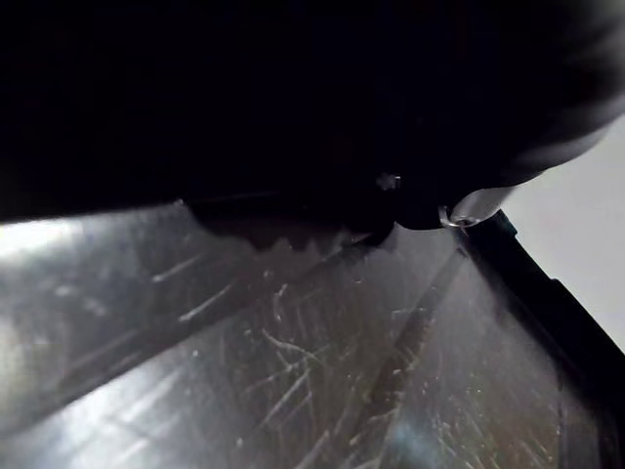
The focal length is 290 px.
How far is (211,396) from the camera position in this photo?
0.206 feet

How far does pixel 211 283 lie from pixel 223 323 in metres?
0.010

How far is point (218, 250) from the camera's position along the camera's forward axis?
0.253 feet

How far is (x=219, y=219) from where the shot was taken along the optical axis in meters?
0.080

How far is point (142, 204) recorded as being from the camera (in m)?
0.068

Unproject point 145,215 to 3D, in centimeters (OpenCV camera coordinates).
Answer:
(-4.0, -0.7, 6.8)

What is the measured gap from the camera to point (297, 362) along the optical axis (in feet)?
0.263

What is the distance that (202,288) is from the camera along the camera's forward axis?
7.1cm

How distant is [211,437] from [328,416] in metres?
0.033

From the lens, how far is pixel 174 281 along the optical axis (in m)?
0.067

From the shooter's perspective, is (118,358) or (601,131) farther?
(601,131)

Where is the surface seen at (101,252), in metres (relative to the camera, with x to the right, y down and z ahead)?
(-0.044, 0.002, 0.060)

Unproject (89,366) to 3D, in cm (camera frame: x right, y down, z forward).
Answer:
(-4.0, 2.1, 5.2)

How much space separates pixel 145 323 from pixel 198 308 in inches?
0.44

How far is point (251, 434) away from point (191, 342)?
24 millimetres

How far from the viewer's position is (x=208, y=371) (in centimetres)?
6.4

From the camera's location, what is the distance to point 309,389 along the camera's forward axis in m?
0.079

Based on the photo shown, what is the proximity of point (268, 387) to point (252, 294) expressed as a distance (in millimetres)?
23

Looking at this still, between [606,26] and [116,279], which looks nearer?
[116,279]

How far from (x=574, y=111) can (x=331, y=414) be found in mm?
106

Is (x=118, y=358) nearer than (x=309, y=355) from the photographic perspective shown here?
Yes
